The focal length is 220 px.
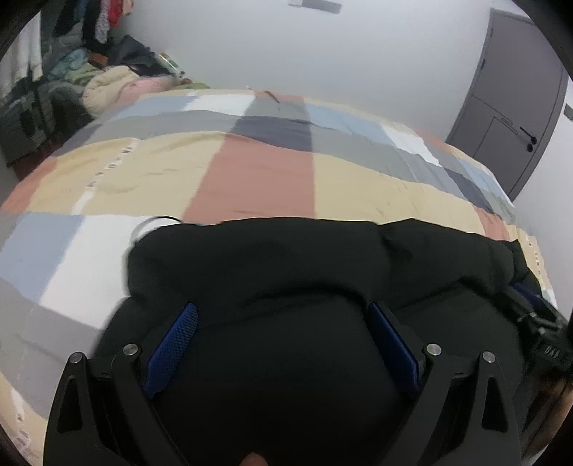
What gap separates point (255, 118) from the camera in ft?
1.690

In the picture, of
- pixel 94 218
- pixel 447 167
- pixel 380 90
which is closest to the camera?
pixel 94 218

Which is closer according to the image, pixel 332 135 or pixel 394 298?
pixel 394 298

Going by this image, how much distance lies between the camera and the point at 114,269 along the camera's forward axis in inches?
8.14

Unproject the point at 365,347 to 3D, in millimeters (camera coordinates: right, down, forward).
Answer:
(37, 53, 90)

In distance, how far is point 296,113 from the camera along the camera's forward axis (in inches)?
22.75

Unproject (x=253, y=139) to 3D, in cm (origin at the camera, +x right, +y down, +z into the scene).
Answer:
(-6.7, -19.4, 43.4)

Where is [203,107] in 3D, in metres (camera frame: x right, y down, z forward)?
(-0.235, -0.359, 0.534)

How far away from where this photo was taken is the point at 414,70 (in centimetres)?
118.2

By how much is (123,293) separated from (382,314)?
0.815 feet

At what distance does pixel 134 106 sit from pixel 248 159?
1.860 feet

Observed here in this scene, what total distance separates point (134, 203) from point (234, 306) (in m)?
0.270

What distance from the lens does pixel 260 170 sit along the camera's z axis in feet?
1.198

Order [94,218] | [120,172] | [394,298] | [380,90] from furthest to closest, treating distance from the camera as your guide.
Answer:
[380,90] → [120,172] → [94,218] → [394,298]

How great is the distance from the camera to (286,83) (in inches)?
55.94

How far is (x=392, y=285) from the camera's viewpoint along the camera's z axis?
0.147 metres

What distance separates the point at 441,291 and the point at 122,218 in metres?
0.388

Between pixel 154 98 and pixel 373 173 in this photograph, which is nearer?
pixel 373 173

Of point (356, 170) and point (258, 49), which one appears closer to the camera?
point (356, 170)

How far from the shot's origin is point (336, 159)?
43.2 cm

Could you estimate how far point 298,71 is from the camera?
134.1 centimetres

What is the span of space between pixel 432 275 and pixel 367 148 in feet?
1.419
